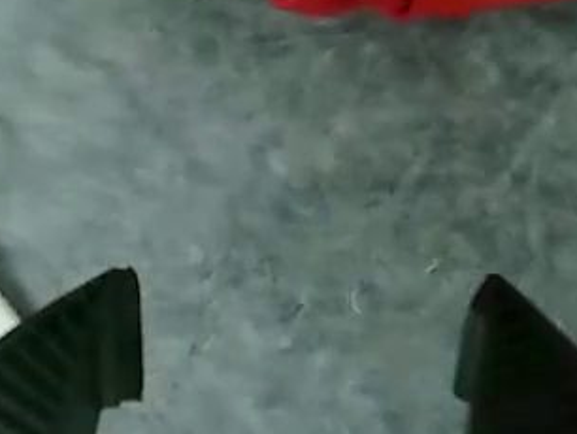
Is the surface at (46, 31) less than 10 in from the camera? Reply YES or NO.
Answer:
YES
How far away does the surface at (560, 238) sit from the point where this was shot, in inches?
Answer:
~8 in
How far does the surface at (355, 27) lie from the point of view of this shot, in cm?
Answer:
~18 cm
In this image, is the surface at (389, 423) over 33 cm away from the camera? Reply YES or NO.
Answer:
NO
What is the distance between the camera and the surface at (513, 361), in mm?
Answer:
~113 mm
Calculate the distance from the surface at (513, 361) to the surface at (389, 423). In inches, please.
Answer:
~4 in
